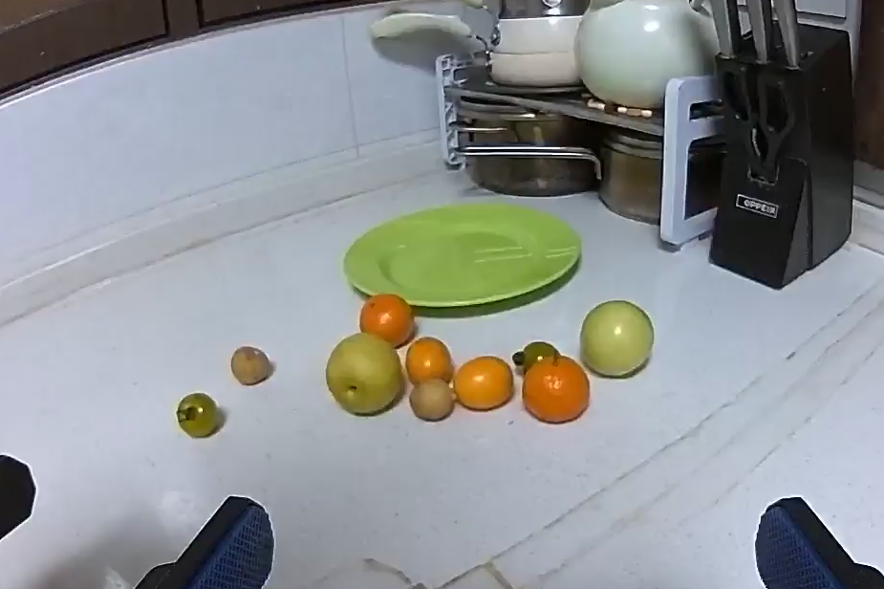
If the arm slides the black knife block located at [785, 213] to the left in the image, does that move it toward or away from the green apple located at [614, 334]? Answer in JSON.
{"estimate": "toward"}
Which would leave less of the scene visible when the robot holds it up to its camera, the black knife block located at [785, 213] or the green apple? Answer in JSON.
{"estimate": "the black knife block"}
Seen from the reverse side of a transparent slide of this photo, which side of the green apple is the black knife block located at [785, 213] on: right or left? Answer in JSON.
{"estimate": "left"}
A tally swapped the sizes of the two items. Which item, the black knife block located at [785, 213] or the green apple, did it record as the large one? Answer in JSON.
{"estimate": "the green apple"}
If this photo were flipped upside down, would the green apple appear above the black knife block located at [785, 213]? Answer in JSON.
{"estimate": "yes"}
